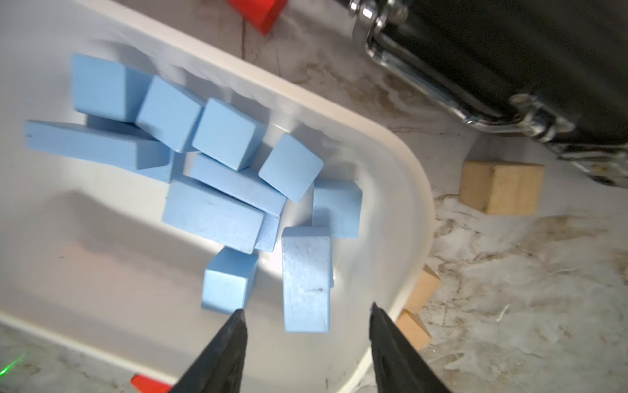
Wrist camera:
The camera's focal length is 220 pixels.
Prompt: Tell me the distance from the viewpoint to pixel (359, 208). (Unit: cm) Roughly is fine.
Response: approximately 14 centimeters

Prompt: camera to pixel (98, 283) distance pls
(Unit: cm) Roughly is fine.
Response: approximately 15 centimeters

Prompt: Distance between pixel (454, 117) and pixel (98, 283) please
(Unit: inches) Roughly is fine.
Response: approximately 10 inches

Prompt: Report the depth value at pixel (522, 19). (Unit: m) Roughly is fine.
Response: approximately 0.09 meters

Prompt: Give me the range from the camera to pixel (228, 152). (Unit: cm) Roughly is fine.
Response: approximately 13 centimeters

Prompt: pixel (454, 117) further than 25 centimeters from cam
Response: no

